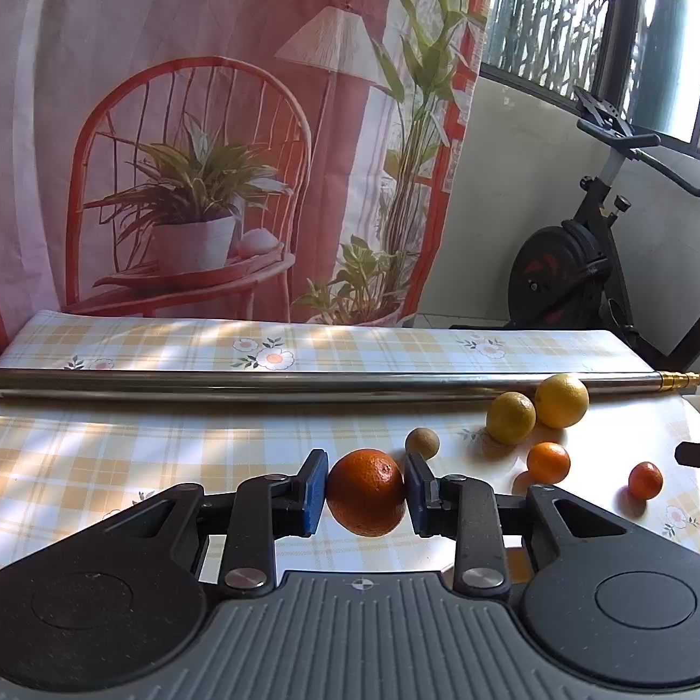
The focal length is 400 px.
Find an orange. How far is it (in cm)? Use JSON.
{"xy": [366, 493], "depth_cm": 12.9}
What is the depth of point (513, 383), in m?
0.391
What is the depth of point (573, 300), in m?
1.163
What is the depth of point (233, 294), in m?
0.661
